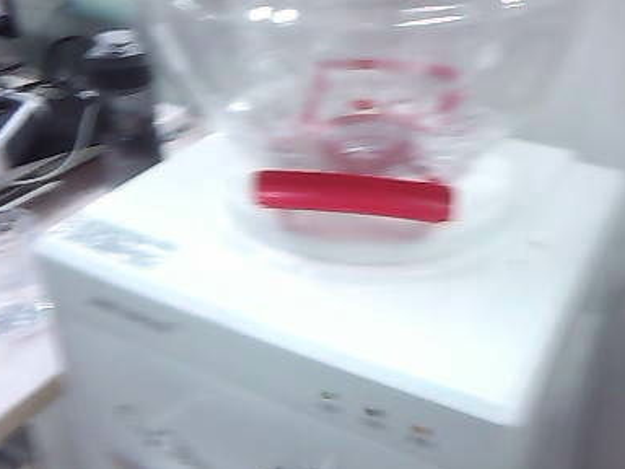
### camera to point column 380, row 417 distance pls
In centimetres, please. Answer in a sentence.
Point column 380, row 417 is at a depth of 35.8 cm.

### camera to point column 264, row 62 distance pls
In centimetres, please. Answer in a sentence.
Point column 264, row 62 is at a depth of 35.1 cm.

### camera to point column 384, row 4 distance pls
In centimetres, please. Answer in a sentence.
Point column 384, row 4 is at a depth of 31.7 cm.

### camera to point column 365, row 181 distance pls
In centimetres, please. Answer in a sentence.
Point column 365, row 181 is at a depth of 38.7 cm.

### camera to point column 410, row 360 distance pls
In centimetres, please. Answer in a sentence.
Point column 410, row 360 is at a depth of 35.4 cm.

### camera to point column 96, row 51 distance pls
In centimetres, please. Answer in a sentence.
Point column 96, row 51 is at a depth of 82.2 cm.

